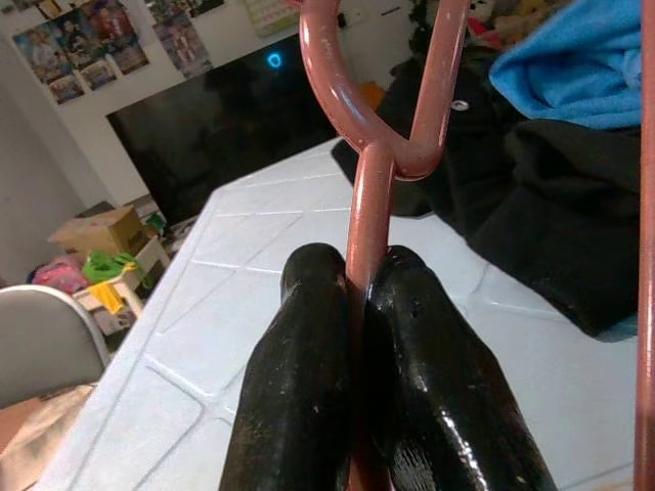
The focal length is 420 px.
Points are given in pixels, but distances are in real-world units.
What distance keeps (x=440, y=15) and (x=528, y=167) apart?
0.343 ft

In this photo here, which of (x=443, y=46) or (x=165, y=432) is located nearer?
(x=443, y=46)

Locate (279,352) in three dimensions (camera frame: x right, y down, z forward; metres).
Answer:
(-0.008, 0.016, 0.061)

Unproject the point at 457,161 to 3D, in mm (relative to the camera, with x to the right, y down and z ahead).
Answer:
(83, -55, 274)

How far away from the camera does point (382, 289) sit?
77mm

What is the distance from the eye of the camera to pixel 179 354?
299 millimetres

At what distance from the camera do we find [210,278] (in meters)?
0.404

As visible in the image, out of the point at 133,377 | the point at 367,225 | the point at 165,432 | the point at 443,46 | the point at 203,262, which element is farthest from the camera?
the point at 203,262

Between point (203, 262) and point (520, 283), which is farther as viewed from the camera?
point (203, 262)

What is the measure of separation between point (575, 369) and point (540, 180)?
0.085m

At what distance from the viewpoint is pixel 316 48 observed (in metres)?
0.104

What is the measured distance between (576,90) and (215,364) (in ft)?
0.894

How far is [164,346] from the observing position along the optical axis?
0.319 metres

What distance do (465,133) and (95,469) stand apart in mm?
308

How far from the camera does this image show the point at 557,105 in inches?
9.22

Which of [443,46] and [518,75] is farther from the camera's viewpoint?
[518,75]

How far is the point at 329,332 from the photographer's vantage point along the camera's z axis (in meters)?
0.063

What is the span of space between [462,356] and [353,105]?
64 mm

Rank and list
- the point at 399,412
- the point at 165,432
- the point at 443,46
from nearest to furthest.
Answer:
the point at 399,412
the point at 443,46
the point at 165,432

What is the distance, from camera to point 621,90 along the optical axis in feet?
0.713

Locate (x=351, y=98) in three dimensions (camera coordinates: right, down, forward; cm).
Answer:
(0.5, -3.5, 10.0)

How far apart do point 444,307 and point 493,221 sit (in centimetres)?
16.5

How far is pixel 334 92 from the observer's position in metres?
0.101
